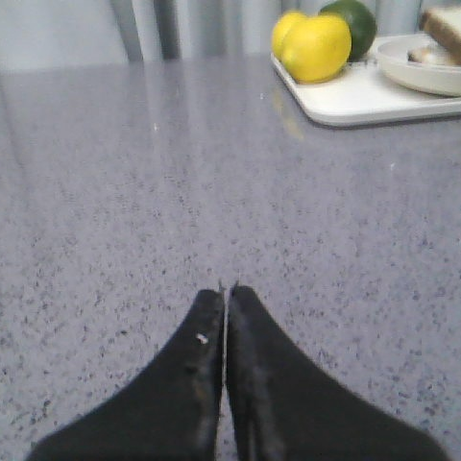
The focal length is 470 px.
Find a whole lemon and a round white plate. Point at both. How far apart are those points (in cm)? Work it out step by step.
Whole lemon: at (316, 47), depth ≈ 48.2 cm
Round white plate: at (450, 81), depth ≈ 40.8 cm
Offset across the image ≈ 11.5 cm
Depth offset = 48.2 − 40.8 = 7.4 cm
Distance = √(offset across the image² + depth offset²) = √(11.5² + 7.4²) = 13.7 cm
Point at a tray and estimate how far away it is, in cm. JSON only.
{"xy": [361, 96], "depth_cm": 46.7}
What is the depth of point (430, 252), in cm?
23.7
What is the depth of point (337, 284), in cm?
22.2
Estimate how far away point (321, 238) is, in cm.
25.5
